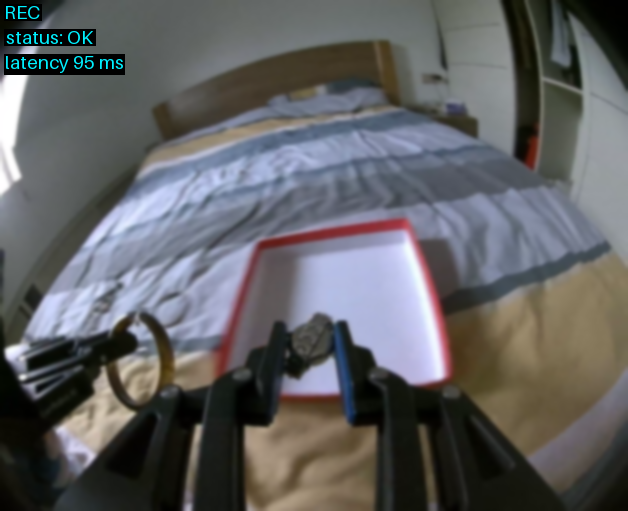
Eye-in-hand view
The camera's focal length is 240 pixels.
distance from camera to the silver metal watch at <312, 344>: 0.11 m
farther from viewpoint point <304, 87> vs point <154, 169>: point <304, 87>
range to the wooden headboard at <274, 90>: 1.36 m
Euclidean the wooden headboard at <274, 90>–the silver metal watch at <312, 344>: 1.79 m
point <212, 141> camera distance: 1.20 m
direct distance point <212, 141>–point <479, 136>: 1.80 m
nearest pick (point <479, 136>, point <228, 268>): point <228, 268>
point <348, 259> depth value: 0.32 m
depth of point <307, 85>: 1.34 m
